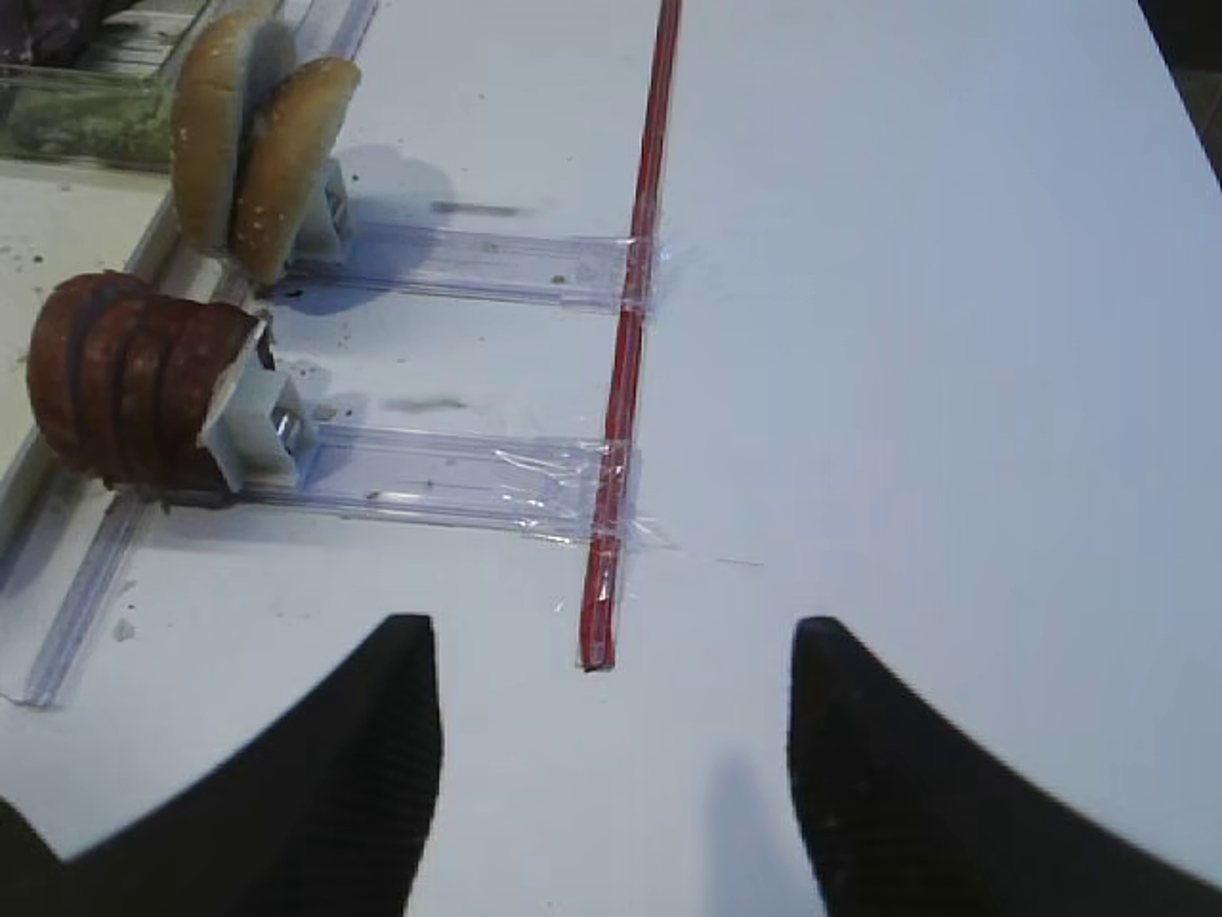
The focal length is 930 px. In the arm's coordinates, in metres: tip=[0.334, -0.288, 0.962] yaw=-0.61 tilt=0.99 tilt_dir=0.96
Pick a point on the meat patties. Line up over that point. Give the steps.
Meat patties: at (125, 373)
Going straight down, the gripper lands at: (614, 900)
Offset right in the picture ≈ -0.148 m
Offset up in the picture ≈ 0.137 m
Picture right, in the arm's axes = (cos(yaw), sin(yaw)) = (cos(-0.61), sin(-0.61)) = (0.820, -0.573)
Picture up, in the arm's axes = (-sin(yaw), cos(yaw)) = (0.573, 0.820)
Move = offset right × picture right + offset up × picture up = -0.148 × (0.820, -0.573) + 0.137 × (0.573, 0.820) = (-0.043, 0.197) m
New position = tip + move = (0.334, -0.288) + (-0.043, 0.197) = (0.291, -0.091) m
Distance to move = √((-0.043)² + 0.197²) = 0.202 m
Lined up before moving (within 0.02 m)? 0.202 ≥ 0.02, so no
